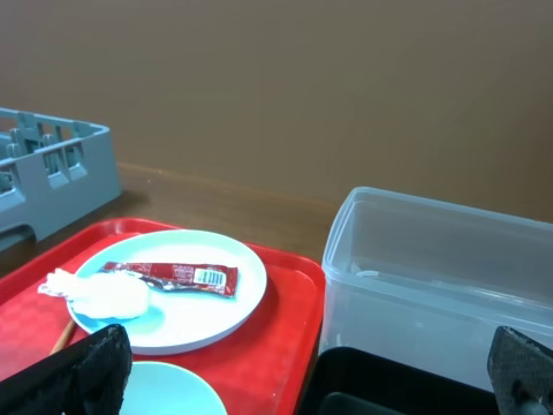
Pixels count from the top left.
1. Shift the hand to face the red tray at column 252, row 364: how much over and up or down? Answer in mm.
left 49; down 178
2. Compute the lateral displacement of the plate at column 189, row 318 from the center of the fingertips. Answer in mm.
left 112
3. In the approach direction, what's the distance between the fingertips and the red tray? Answer in mm.
156
4. Find the left/right offset of the red sachet wrapper relative to the tips of the gripper. Answer in mm.
left 142
5. distance camera the plate at column 189, row 318
Answer in mm.
343
